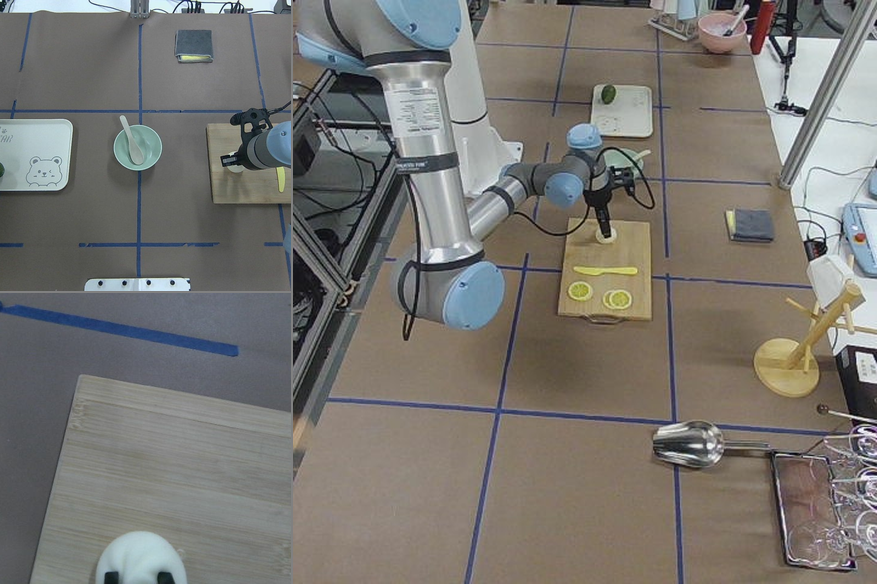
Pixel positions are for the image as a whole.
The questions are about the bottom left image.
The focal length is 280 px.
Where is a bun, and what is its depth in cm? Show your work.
Pixel: (142, 553)
Edges: (99, 557), (180, 557)
Size in pixels = 180 - 99 = 81 px
True size ≈ 4.9 cm
Distance from the camera = focal length * true size / size in pixels = 280 * 4.9 / 81 = 16.9 cm
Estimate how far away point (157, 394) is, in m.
0.204
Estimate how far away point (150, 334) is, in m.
0.229
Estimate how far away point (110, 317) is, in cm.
23.1
